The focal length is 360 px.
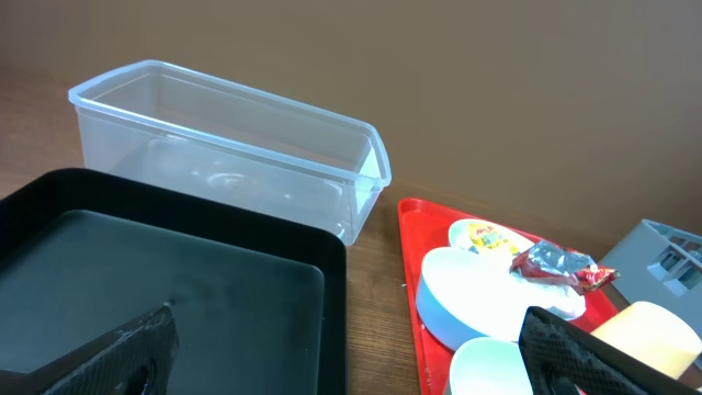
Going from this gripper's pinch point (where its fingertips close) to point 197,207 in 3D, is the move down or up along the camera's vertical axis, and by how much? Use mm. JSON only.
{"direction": "up", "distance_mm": 25}

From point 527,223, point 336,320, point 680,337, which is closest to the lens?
point 336,320

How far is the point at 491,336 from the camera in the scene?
29.2 cm

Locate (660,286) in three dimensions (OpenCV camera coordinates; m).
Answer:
(0.428, 0.122, 0.487)

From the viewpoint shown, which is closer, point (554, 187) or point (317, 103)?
point (317, 103)

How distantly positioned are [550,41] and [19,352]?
2.208 ft

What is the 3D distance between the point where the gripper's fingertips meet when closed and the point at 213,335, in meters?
0.211

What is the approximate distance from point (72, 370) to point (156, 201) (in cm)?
30.1

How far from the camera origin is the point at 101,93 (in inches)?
13.89

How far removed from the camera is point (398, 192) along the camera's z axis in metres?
0.581

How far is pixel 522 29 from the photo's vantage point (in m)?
0.518

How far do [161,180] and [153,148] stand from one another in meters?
0.036

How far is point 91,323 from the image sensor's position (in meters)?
0.245

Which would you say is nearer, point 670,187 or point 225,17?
point 225,17

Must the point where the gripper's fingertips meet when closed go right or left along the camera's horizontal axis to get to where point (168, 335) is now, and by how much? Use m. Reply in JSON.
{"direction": "left", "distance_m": 0.046}

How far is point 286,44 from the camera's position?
1.738ft

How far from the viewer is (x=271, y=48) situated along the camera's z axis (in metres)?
0.532

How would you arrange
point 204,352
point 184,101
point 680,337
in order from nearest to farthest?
point 204,352 < point 680,337 < point 184,101

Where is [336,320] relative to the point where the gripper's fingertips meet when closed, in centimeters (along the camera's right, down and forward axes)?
(-1.1, 6.6, 19.5)

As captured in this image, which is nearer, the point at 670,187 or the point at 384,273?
the point at 384,273

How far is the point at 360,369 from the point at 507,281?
0.611ft

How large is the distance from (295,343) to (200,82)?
36.1cm

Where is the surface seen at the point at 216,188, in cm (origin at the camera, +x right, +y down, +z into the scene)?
(-13.6, -1.1, 35.9)

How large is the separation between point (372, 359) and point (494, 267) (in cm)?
17.4

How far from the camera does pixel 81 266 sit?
0.918 feet

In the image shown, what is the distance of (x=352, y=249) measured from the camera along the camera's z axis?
0.414 m

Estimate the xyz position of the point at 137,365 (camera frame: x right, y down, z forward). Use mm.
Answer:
(-48, 37, 79)
